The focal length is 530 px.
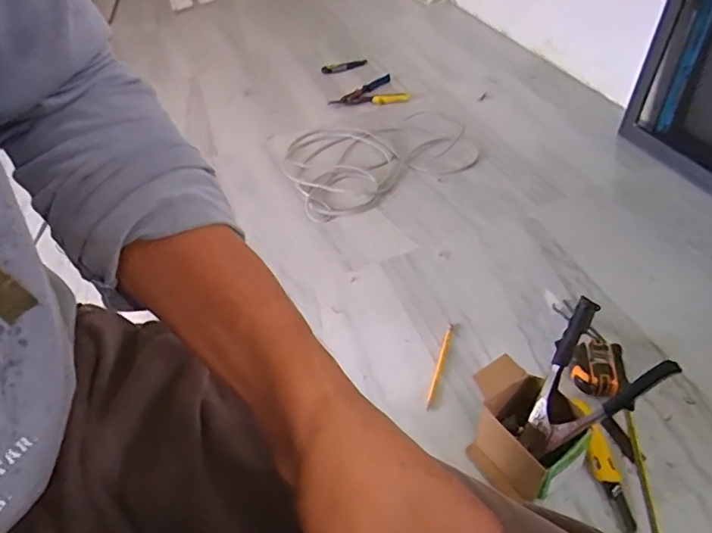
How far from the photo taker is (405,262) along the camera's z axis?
3.663 feet

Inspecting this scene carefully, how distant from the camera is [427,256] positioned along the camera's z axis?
3.723ft

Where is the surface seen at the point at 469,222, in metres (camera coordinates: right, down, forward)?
(0.268, -0.104, 1.235)

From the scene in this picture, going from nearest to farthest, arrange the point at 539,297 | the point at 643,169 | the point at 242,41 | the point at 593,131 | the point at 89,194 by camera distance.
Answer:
the point at 89,194 → the point at 539,297 → the point at 643,169 → the point at 593,131 → the point at 242,41

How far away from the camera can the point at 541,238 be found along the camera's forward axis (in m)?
1.183

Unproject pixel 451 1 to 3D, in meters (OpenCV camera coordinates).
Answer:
(0.410, -1.145, 2.266)

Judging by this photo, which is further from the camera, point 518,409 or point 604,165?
point 604,165

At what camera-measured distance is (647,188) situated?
1.345m

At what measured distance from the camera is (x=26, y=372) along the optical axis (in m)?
0.244

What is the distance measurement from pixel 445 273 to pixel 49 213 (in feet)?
2.965

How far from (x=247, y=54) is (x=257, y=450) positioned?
230.6cm

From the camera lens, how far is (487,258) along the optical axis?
1146 mm

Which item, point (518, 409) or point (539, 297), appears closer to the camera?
point (518, 409)

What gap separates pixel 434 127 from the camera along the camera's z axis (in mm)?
1576

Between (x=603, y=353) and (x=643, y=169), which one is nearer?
(x=603, y=353)

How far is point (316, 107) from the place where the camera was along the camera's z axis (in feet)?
5.794

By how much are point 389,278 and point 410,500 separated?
923mm

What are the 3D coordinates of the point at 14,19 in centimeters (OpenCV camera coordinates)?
(-14.3, -10.3, 22.0)

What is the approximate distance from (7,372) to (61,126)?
0.394ft

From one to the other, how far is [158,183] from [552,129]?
151.6cm

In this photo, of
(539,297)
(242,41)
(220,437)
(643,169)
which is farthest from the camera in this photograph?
(242,41)

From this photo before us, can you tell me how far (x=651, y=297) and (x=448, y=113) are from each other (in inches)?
33.08

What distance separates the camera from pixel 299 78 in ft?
6.384
